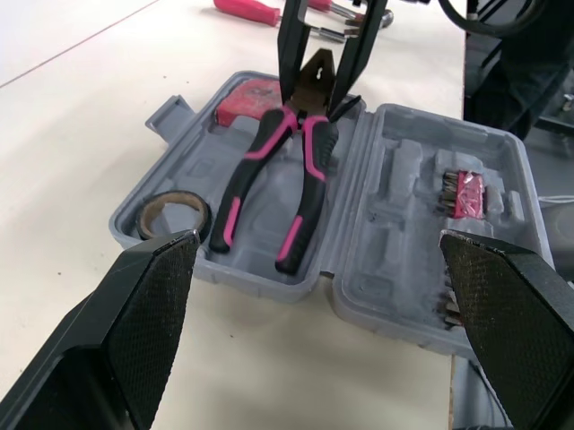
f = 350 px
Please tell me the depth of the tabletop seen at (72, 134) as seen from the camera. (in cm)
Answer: 26.9 centimetres.
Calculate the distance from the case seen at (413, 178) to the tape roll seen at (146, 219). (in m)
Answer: Roughly 0.178 metres.
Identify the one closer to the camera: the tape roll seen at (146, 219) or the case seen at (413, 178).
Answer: The nearer one is the tape roll.
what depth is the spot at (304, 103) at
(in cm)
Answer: Its depth is about 22.6 centimetres.
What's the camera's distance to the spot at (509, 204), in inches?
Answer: The depth is 9.6 inches.
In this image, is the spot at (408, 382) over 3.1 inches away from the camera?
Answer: Yes
